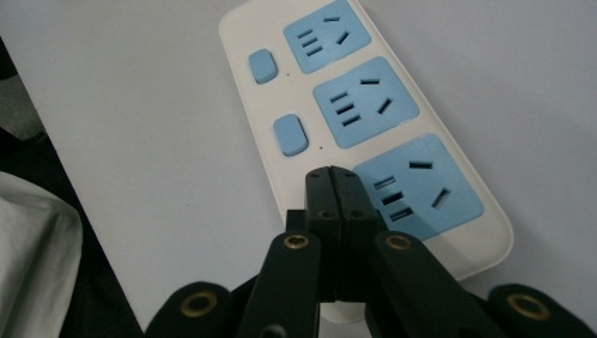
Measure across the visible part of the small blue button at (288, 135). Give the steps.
Physical span ≈ 1.2 cm
Edge pixels: (277, 140), (304, 130)
Apparent span = √((304 − 277)² + (140 − 130)²) = 29 px
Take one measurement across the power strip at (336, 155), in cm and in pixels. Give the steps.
Physical span ≈ 6.9 cm
Edge pixels: (276, 197), (422, 97)
Apparent span = √((422 − 276)² + (197 − 97)²) = 177 px
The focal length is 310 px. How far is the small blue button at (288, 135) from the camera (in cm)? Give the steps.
Depth = focal length × physical span / apparent span = 310 × 1.2 / 29 = 12.8 cm
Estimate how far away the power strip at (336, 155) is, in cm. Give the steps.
Depth = focal length × physical span / apparent span = 310 × 6.9 / 177 = 12.1 cm
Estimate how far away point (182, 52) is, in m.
0.210
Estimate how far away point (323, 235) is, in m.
0.074
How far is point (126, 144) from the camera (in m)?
0.194
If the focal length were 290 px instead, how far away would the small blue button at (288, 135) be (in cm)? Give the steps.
Depth = focal length × physical span / apparent span = 290 × 1.2 / 29 = 12.0 cm
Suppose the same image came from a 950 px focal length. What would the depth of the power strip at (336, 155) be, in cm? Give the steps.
Depth = focal length × physical span / apparent span = 950 × 6.9 / 177 = 37.0 cm
